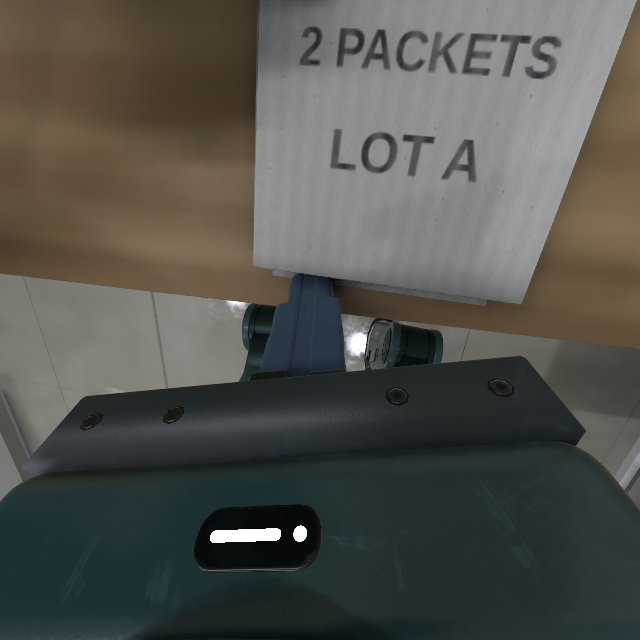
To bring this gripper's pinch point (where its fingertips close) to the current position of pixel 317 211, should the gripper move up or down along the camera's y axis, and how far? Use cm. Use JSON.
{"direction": "up", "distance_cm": 2.9}

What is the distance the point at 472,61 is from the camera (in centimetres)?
9.5

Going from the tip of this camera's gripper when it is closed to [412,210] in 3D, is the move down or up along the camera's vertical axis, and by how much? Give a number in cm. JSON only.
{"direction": "up", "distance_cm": 2.7}

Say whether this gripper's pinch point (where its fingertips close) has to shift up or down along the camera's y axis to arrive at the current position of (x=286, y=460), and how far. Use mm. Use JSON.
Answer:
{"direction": "down", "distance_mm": 44}

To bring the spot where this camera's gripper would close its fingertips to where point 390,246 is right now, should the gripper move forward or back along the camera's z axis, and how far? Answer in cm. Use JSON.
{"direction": "back", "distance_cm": 3.3}

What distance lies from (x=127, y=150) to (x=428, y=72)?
0.155 meters

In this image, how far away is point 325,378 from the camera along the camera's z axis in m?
0.066

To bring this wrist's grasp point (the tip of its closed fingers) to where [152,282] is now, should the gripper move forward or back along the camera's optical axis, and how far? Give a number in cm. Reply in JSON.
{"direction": "forward", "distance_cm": 2.9}

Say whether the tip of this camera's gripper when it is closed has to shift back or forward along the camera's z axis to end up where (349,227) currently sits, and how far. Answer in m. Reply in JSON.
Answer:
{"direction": "back", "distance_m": 0.033}

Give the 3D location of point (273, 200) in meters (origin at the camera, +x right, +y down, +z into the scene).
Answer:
(-0.020, -0.051, 0.120)

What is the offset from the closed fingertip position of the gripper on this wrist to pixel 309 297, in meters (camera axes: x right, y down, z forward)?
(-0.001, 0.007, -0.028)

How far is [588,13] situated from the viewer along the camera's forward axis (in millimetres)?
87

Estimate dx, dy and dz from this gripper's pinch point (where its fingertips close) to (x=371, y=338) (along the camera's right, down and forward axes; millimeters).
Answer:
(183, 82, 823)

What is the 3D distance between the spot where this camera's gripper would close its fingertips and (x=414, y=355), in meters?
0.415

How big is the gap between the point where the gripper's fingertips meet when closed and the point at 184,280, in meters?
0.086

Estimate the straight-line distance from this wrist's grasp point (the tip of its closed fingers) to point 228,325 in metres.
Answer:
1.026

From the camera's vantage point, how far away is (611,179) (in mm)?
125

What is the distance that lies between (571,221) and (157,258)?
0.739 feet

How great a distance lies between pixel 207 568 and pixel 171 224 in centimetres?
17.1

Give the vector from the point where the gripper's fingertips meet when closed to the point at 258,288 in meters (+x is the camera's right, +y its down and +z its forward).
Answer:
(-0.034, -0.002, 0.019)
